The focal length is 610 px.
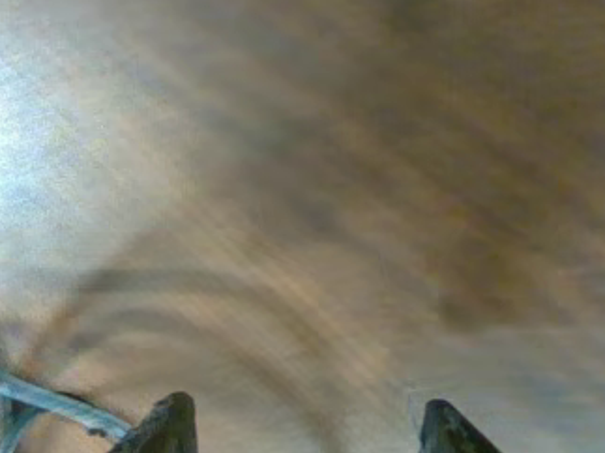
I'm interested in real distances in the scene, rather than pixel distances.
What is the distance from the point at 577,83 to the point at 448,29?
0.078 ft

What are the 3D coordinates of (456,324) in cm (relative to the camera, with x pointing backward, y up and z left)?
(-11.2, -1.8, -2.8)

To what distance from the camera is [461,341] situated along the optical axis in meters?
0.113

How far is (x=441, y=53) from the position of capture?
4.15 inches

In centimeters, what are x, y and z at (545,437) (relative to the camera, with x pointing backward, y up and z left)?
(-11.2, -3.9, -4.5)

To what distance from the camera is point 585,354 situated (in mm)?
108

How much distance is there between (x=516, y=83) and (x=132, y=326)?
0.090 metres

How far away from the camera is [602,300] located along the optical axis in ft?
0.346

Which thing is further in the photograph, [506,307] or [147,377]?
[147,377]

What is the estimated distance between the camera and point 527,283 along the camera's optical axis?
0.355ft

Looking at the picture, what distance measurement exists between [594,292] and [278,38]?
73 millimetres

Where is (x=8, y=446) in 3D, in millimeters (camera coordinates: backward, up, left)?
(-142, -51, 68)

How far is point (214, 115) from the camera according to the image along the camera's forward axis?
4.62 inches

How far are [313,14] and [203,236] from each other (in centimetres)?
4.8

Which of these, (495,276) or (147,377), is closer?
(495,276)

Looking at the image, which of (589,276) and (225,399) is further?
(225,399)

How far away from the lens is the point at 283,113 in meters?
0.114

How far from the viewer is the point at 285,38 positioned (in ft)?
0.366

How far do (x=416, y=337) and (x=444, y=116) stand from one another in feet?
0.135

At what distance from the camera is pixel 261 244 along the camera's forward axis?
0.119 meters
